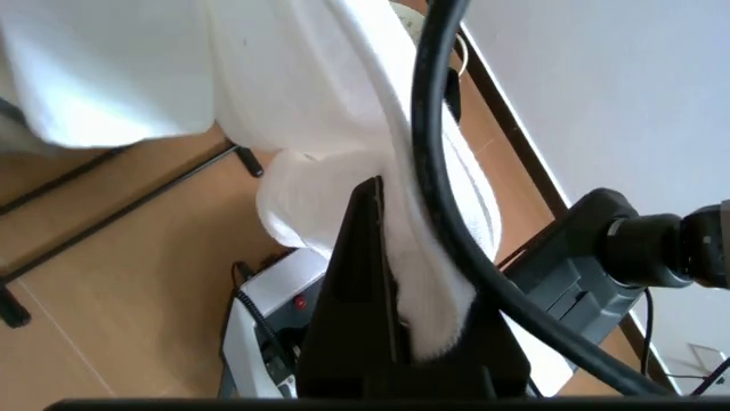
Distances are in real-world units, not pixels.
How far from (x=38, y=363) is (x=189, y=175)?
64.1cm

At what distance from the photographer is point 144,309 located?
3.573ft

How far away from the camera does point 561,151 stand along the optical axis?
144.9cm

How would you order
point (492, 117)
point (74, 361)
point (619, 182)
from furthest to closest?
point (492, 117) → point (619, 182) → point (74, 361)

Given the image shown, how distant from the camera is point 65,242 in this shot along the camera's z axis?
1.048m

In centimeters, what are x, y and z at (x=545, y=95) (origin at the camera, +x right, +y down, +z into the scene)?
(68.4, -40.3, 136.9)

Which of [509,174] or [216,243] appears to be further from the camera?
[509,174]

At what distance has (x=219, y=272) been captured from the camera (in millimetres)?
1174

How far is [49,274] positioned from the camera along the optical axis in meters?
1.030

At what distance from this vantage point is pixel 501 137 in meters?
1.561

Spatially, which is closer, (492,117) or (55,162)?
(55,162)

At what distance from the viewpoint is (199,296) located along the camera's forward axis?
45.01 inches

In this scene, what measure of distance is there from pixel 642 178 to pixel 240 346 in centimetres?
137.2

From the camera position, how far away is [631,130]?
3.903 ft

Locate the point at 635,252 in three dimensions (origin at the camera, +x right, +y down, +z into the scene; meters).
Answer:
(0.306, 0.054, 0.409)

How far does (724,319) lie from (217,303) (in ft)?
5.716

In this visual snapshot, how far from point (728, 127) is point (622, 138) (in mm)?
269

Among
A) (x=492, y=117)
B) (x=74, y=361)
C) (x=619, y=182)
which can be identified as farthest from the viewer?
(x=492, y=117)

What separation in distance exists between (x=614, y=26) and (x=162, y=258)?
1.500 m

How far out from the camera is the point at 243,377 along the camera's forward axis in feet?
2.914

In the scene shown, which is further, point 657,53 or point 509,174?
point 509,174

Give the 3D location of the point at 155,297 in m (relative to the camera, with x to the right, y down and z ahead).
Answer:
(-0.611, 0.278, 1.104)

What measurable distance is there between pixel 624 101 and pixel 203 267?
1.418 m
